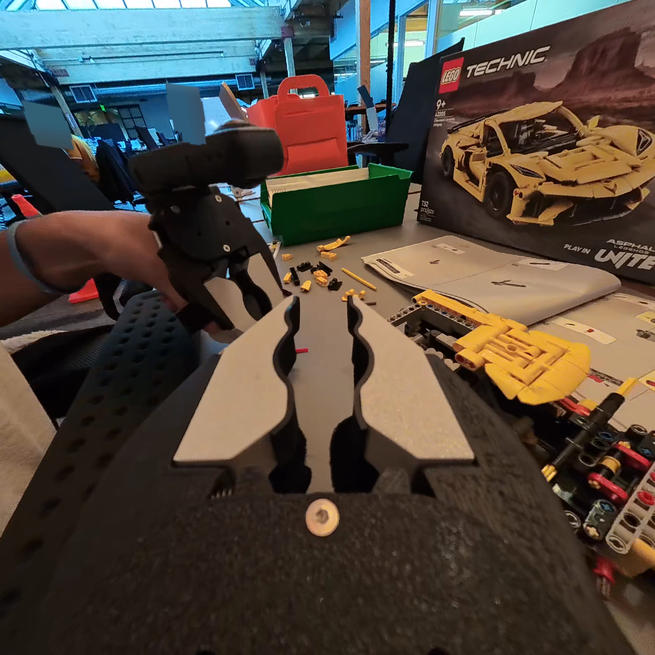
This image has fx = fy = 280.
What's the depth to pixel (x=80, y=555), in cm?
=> approx. 4.8 cm
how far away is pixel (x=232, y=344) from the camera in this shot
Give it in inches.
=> approx. 3.9 in
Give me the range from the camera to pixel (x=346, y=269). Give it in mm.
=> approx. 446 mm
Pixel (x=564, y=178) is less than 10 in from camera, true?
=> no
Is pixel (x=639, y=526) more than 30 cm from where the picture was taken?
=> no
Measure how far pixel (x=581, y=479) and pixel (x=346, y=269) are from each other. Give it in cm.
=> approx. 35.9 cm
